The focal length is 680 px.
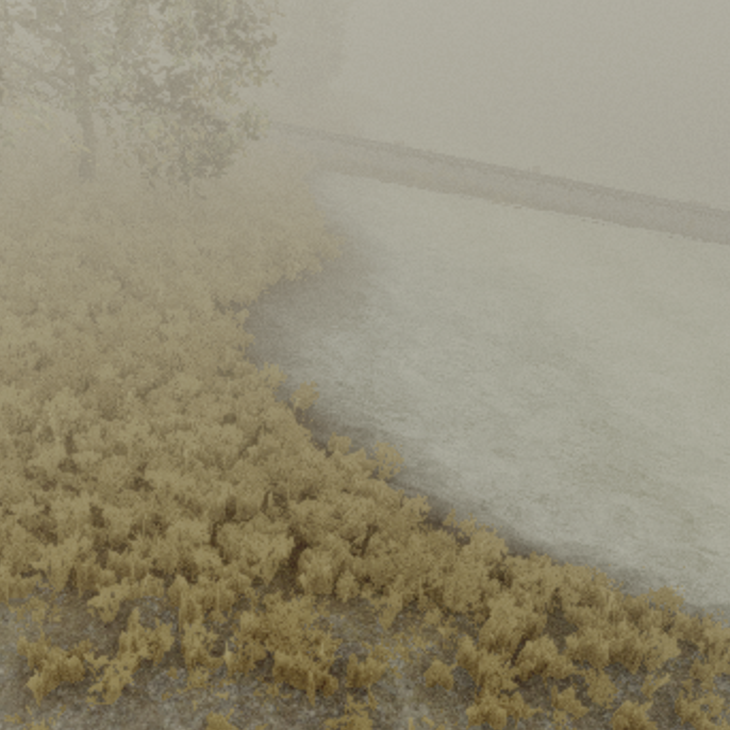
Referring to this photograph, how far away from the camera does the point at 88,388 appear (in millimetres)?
11112

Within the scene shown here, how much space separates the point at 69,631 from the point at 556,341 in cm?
1464

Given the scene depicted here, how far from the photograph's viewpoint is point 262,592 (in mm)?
7808

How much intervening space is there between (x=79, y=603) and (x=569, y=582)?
6.24 m

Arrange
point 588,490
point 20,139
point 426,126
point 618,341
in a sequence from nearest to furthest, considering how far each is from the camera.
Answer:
point 588,490 → point 618,341 → point 20,139 → point 426,126

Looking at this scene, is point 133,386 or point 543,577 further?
point 133,386

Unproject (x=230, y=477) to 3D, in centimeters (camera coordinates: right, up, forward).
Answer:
(-192, -161, 944)

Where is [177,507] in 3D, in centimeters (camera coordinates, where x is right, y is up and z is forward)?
(-242, -184, 847)

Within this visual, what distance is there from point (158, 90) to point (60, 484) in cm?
1329

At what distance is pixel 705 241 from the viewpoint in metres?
34.5

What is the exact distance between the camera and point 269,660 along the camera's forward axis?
6848 mm

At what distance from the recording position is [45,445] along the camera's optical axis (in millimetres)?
9122

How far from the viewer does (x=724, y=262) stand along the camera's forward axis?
110ft

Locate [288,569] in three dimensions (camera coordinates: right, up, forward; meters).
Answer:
(-0.99, -2.59, 8.37)

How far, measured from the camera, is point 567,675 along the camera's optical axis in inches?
296

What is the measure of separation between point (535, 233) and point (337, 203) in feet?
30.2

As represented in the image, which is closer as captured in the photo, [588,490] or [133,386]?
[133,386]

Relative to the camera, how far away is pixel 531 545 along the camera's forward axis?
10.00 m

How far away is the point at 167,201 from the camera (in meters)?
20.7

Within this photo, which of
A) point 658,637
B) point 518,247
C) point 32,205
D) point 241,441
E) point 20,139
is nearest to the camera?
point 658,637

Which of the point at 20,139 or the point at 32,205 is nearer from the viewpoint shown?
the point at 32,205

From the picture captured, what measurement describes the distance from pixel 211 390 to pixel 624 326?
14006mm

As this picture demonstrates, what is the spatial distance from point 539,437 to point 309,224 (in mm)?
10942
